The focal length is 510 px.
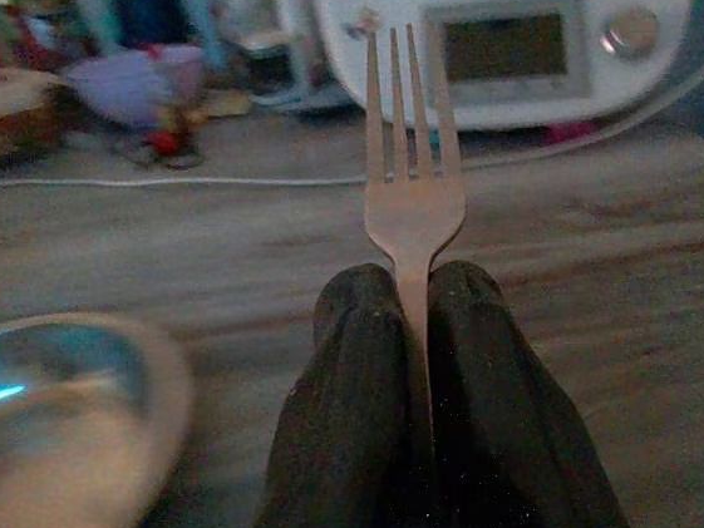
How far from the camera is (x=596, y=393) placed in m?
0.184

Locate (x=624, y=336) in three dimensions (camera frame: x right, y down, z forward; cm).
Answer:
(11.1, 3.0, 20.4)

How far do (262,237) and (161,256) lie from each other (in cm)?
5.8

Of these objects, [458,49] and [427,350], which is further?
[458,49]

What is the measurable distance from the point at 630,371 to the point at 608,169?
7.09 inches

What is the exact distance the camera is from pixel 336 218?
306 millimetres

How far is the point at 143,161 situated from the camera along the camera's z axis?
0.413 metres

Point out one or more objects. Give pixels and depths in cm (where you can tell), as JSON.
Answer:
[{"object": "metal fork", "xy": [409, 176]}, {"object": "metal bowl", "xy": [55, 439], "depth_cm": 18.1}]

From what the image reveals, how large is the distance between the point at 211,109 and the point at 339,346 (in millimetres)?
466

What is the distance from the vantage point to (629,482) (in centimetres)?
15.5

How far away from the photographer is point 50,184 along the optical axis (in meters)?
0.394

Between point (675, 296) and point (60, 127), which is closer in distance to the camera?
point (675, 296)

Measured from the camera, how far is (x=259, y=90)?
0.508 m

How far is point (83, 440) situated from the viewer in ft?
0.585

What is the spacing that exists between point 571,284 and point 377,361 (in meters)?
0.196

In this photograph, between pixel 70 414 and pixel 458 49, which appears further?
pixel 458 49

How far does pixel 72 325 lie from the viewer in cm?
20.1

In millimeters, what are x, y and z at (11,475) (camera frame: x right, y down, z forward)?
(-114, 71, 175)
